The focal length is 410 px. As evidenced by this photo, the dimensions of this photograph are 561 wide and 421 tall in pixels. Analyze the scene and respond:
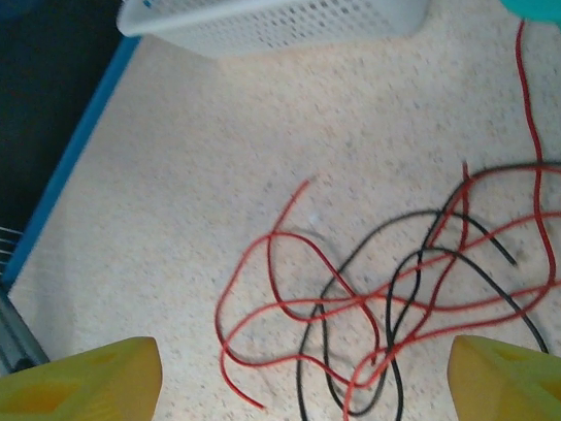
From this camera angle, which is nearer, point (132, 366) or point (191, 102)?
point (132, 366)

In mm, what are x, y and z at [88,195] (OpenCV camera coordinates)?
(-272, -21, 580)

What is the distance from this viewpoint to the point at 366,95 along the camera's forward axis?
35.0 cm

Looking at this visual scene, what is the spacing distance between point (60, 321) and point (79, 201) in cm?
16.8

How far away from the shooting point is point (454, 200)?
271mm

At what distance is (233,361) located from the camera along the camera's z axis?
0.342 m

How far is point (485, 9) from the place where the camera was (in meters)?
0.309

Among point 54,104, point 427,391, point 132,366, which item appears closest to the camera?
point 132,366

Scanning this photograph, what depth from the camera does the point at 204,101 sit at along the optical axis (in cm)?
48.8

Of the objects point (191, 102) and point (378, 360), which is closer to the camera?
point (378, 360)

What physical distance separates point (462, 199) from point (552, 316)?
0.292ft

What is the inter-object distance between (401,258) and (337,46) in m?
0.222

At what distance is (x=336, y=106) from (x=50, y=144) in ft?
1.748

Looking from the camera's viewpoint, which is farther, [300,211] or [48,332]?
[48,332]

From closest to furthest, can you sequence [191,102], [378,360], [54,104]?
[378,360] < [191,102] < [54,104]

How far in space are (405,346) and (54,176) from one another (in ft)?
2.099

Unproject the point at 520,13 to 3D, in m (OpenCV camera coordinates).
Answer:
(0.112, -0.092, 0.182)

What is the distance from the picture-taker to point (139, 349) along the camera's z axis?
8.5 cm

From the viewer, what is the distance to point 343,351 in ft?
0.947

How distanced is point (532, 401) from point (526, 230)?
217mm

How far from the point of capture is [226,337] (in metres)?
0.351

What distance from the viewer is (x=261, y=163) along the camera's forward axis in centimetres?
39.9

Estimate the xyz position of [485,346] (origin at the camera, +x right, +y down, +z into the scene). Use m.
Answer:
(0.042, 0.028, 0.081)
